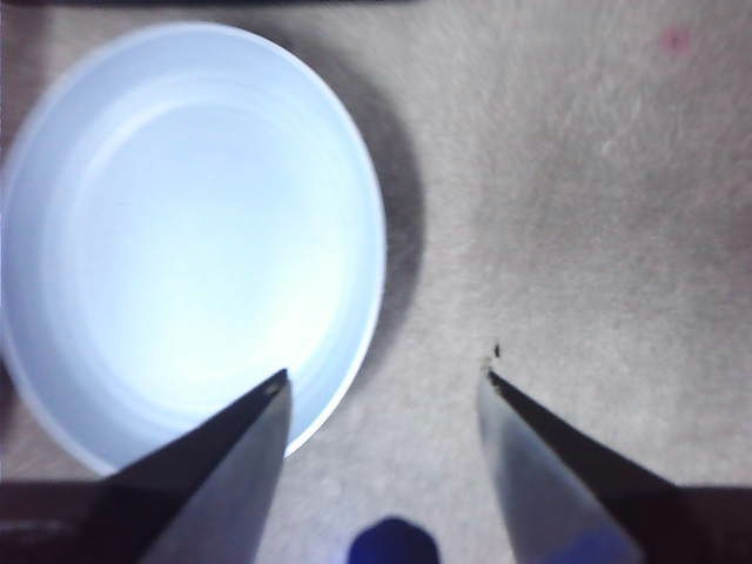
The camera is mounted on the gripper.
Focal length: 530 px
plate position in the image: [189, 235]
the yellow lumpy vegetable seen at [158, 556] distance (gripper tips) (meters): not found
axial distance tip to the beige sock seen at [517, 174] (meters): beige sock not visible
